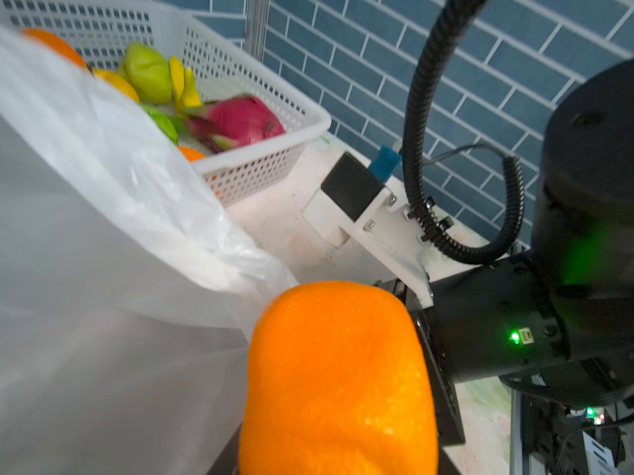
Question: Checking: how far is the spot at [481, 228] from my camera right now?
Answer: 0.589 m.

Question: What's the z-distance of the spot at [386, 16] from the camera?
Answer: 0.522 m.

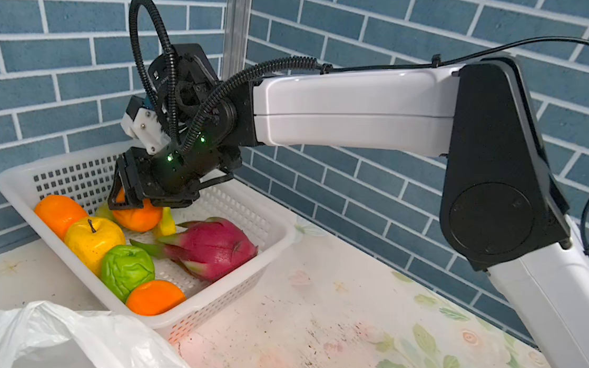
Question: Checking: how far is the spot at [94, 32] from my camera right now?
Answer: 0.531 m.

Question: What's the z-distance of the spot at [401, 302] from the camera?
Answer: 0.575 m.

